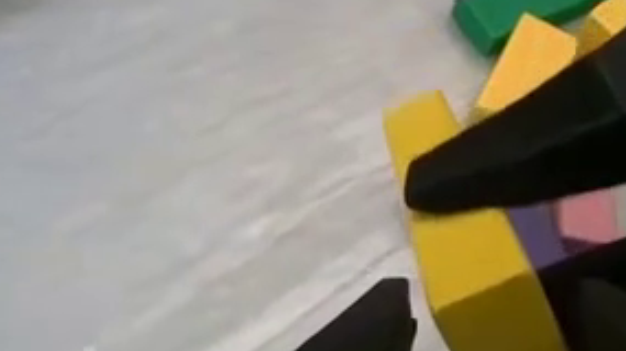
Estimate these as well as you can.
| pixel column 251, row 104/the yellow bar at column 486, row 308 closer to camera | yellow bar at column 486, row 308 |
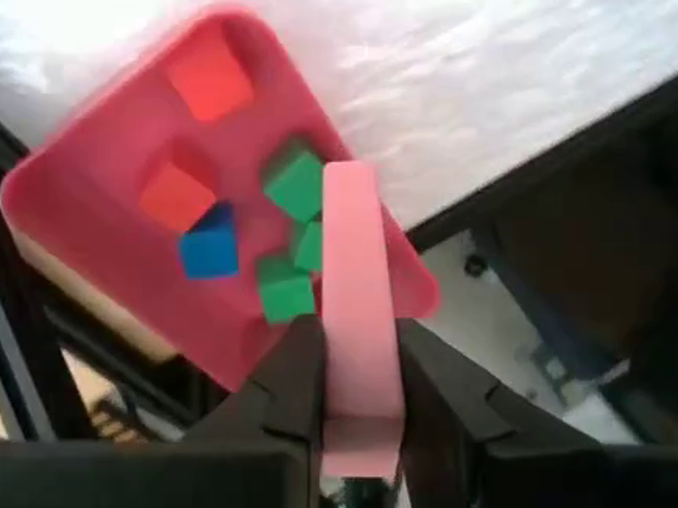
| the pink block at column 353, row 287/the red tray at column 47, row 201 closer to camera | pink block |
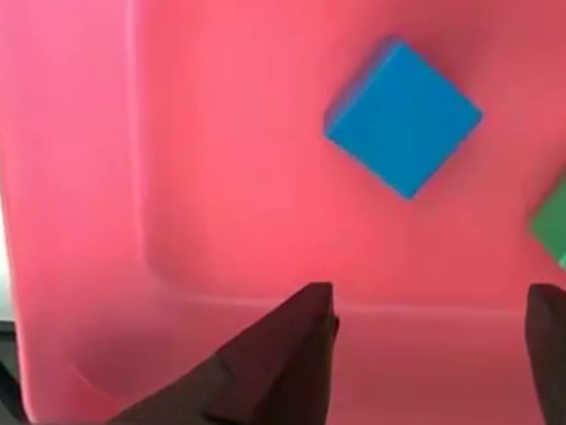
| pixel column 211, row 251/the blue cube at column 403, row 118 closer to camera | blue cube at column 403, row 118 |
